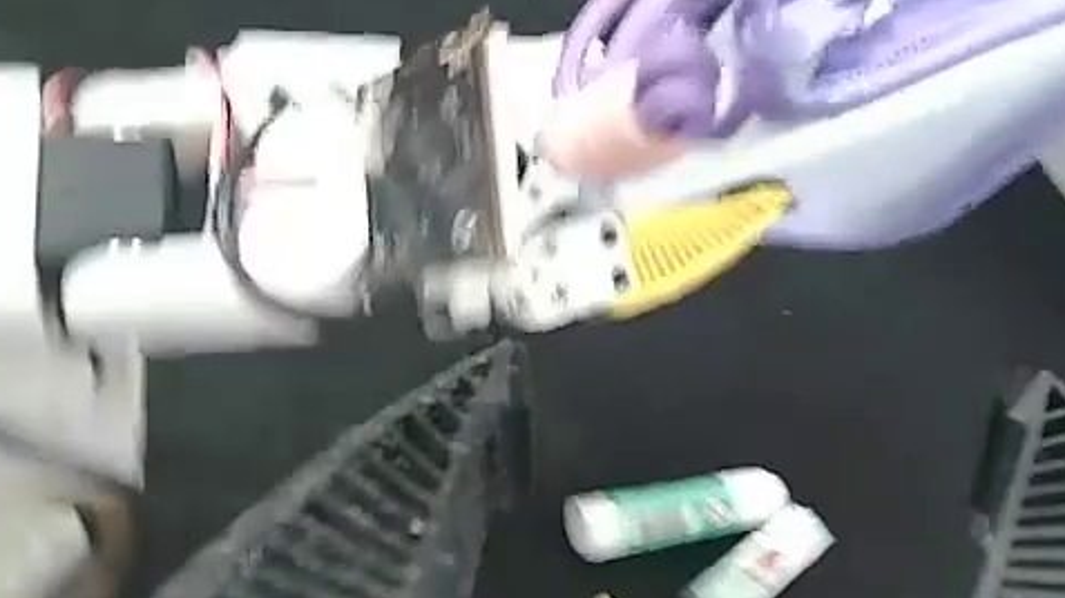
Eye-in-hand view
need width of the glue stick near (610, 523)
Give it in cm. Maybe 2.1 centimeters.
Whats the length of the glue stick near (610, 523)
Give it in cm. Roughly 8.3 centimeters at its longest.
